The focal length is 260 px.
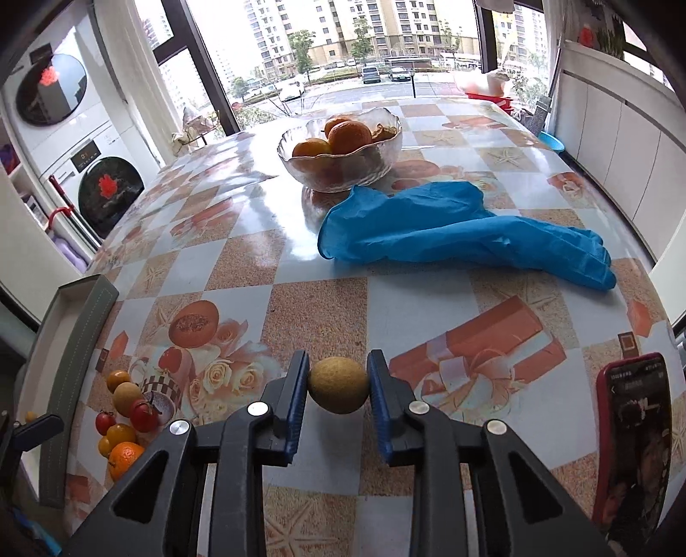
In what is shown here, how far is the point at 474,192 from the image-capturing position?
6.69 inches

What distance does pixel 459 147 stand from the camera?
0.249 metres

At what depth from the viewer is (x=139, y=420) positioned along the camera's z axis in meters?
0.122

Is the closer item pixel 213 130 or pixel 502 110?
pixel 502 110

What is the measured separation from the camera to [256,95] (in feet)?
8.661

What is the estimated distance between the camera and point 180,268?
0.227 metres

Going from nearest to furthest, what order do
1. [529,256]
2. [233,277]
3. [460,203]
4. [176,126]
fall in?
1. [529,256]
2. [460,203]
3. [233,277]
4. [176,126]

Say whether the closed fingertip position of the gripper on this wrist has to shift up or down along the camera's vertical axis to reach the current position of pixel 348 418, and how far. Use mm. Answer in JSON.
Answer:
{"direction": "down", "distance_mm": 25}

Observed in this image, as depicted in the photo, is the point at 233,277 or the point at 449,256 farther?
the point at 233,277

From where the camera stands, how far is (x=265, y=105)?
2.763 metres

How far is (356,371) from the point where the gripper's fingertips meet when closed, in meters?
0.026

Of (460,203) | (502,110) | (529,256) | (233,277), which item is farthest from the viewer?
(502,110)

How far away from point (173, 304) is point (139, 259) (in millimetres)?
141

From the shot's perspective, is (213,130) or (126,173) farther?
(213,130)

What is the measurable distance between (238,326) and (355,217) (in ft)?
0.350

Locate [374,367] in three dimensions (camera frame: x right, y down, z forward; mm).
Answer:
(16, 30, 104)

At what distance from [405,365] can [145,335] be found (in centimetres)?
21.1

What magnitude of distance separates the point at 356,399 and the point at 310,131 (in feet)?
0.907

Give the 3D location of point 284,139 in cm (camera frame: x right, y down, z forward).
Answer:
(-5.3, -16.1, 23.9)

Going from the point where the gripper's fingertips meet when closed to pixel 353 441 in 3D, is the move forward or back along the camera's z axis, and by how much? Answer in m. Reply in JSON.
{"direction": "back", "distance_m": 0.018}

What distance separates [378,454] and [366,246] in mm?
120

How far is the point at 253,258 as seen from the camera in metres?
0.205

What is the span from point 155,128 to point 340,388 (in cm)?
188.2

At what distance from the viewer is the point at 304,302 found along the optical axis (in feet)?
0.548

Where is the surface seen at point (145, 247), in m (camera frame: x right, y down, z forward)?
(-0.253, -0.060, 0.280)

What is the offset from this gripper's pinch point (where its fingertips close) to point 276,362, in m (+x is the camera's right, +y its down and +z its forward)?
(-0.035, 0.003, 0.017)

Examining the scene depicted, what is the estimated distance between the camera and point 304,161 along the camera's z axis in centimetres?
19.8
